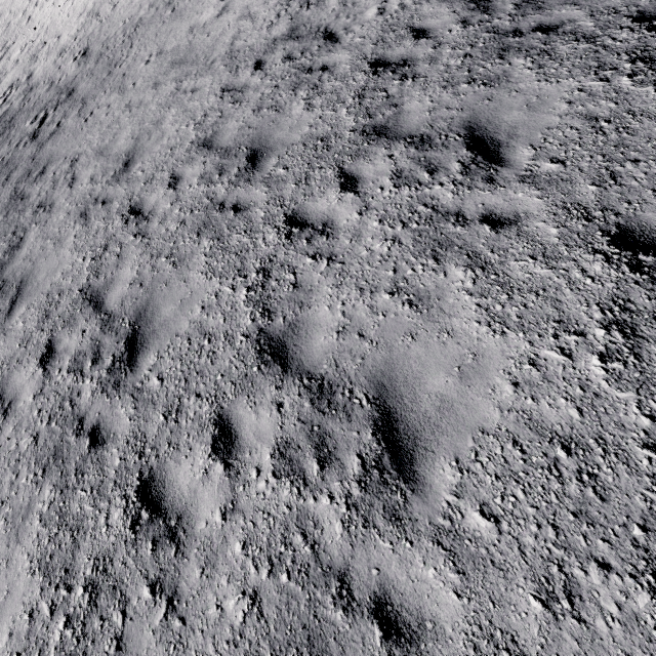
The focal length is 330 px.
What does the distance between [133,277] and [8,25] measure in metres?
35.9

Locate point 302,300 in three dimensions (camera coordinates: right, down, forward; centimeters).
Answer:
(-33, -36, 433)

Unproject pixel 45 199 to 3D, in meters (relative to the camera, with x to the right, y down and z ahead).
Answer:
(-7.63, -3.47, 8.86)

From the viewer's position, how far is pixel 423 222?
429 cm

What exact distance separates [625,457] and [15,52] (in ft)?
110

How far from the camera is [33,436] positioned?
15.7 feet

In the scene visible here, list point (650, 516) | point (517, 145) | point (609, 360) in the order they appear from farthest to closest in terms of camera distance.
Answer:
point (517, 145) → point (609, 360) → point (650, 516)

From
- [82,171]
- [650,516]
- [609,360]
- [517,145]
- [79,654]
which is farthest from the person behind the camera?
[82,171]

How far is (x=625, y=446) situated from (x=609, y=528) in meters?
0.63

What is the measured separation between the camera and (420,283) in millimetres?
3877

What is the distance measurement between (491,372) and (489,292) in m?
0.92

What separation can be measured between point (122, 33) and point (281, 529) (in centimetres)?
2020

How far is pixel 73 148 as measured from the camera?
395 inches

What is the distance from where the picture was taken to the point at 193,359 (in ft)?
14.6

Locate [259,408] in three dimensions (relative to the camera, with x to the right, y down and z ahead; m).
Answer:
(-0.79, 0.93, 3.79)

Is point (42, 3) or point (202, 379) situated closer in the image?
point (202, 379)

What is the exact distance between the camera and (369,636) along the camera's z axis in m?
2.55

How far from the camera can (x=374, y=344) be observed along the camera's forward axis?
370cm

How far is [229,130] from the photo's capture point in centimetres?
727

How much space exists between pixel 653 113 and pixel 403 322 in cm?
395

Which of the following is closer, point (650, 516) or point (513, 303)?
point (650, 516)

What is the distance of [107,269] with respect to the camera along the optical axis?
6242mm

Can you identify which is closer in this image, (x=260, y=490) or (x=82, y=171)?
(x=260, y=490)
